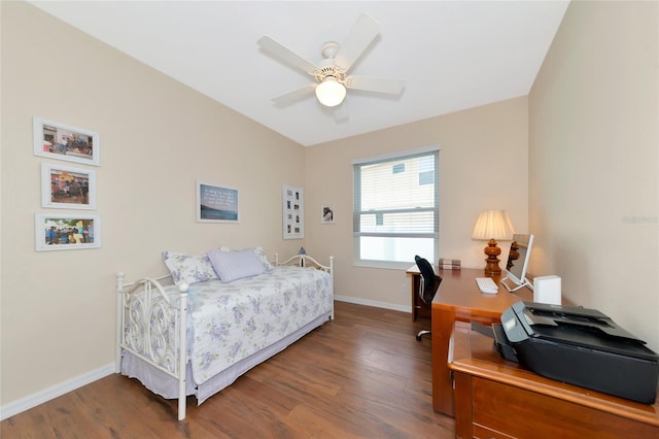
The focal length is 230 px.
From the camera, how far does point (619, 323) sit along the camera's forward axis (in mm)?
1046

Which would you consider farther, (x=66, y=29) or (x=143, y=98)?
(x=143, y=98)

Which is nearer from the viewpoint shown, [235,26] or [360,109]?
[235,26]

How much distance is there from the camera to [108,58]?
1926 millimetres

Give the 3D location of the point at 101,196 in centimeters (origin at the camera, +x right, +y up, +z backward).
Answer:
(-181, 18, -186)

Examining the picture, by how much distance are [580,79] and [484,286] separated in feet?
4.67

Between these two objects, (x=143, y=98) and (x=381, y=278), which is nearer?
(x=143, y=98)

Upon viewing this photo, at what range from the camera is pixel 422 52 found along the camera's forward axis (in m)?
1.97

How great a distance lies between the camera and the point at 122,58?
2.00 metres

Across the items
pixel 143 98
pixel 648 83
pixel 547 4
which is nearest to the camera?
pixel 648 83

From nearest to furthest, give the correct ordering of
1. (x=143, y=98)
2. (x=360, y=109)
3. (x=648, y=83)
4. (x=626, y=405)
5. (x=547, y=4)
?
(x=626, y=405) < (x=648, y=83) < (x=547, y=4) < (x=143, y=98) < (x=360, y=109)

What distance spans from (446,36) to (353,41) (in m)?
0.85

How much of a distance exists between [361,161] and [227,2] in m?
2.40

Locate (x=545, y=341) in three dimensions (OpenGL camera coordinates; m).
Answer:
(0.68, -0.39, -0.74)

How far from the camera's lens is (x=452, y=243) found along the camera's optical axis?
118 inches

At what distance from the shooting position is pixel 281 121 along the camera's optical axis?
3232 mm

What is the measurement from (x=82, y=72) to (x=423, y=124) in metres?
3.46

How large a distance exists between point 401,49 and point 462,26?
0.45m

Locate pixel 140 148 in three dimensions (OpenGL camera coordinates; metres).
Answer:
(-1.70, 0.64, -2.11)

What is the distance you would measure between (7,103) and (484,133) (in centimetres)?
414

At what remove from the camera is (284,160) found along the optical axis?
3.74 meters

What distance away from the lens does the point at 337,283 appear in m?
3.85

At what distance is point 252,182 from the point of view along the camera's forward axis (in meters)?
3.21
